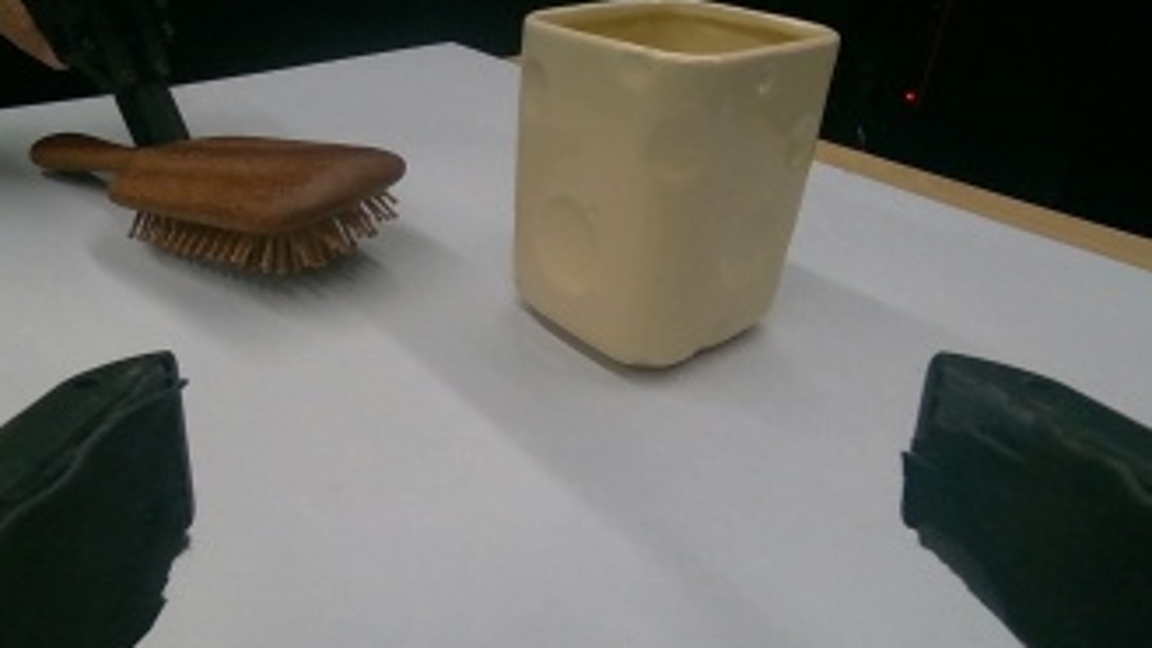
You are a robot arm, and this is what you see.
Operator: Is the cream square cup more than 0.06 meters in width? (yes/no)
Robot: Yes.
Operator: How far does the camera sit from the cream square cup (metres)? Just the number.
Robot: 0.209
